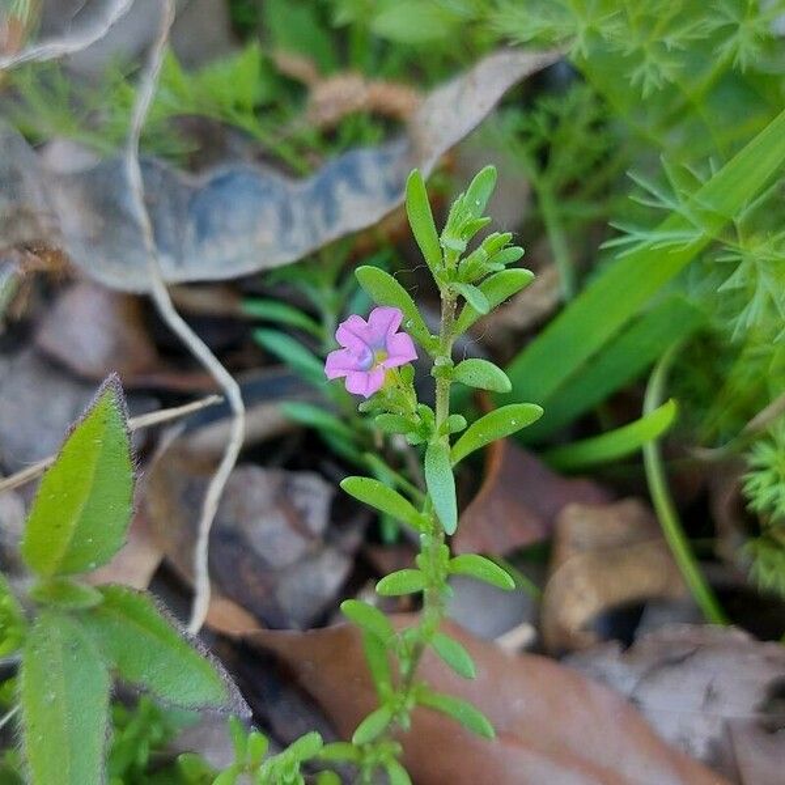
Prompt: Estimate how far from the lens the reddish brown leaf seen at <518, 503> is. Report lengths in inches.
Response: approximately 8.0 in

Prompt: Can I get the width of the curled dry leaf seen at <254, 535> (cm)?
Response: approximately 2.0 cm

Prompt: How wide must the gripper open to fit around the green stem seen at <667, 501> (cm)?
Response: approximately 0.2 cm

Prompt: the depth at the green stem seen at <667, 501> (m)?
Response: approximately 0.204 m

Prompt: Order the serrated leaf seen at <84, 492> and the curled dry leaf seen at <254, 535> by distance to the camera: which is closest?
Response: the serrated leaf

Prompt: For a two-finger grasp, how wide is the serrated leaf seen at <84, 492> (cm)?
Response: approximately 0.9 cm

